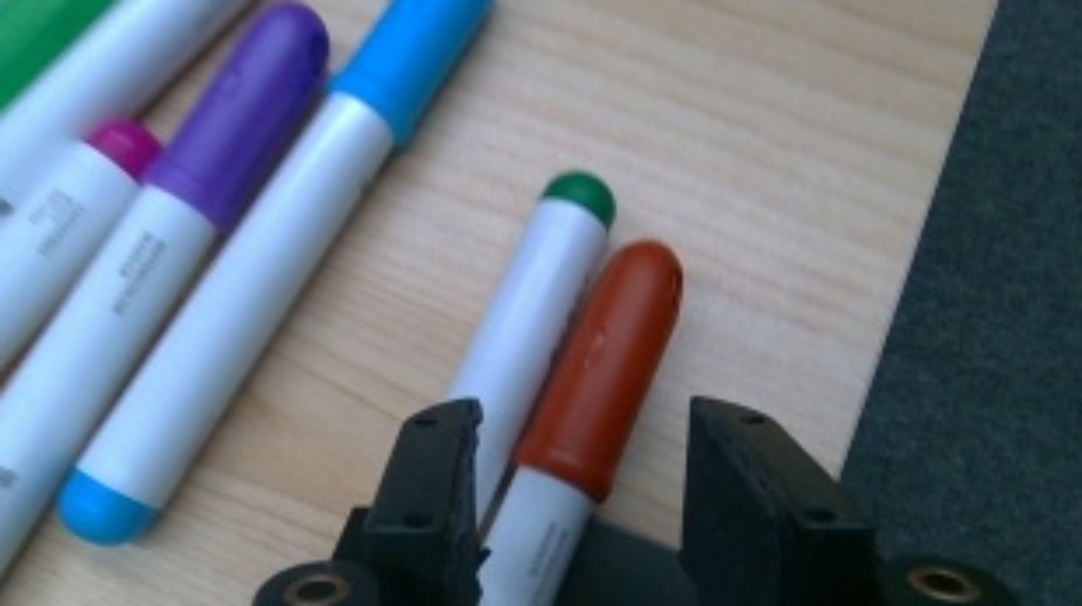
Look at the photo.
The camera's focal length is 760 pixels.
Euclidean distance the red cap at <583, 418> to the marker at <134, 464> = 75 millimeters
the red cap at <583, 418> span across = 17 millimeters
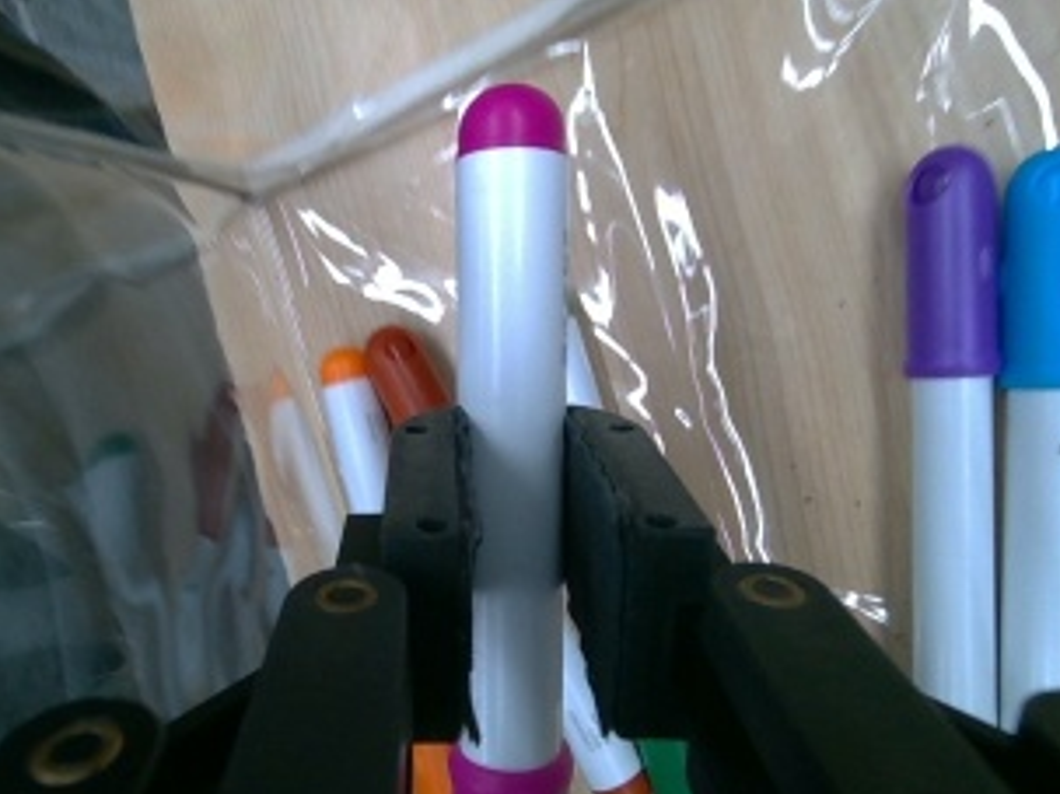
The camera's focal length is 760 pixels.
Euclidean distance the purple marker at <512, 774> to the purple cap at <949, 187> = 142 millimeters
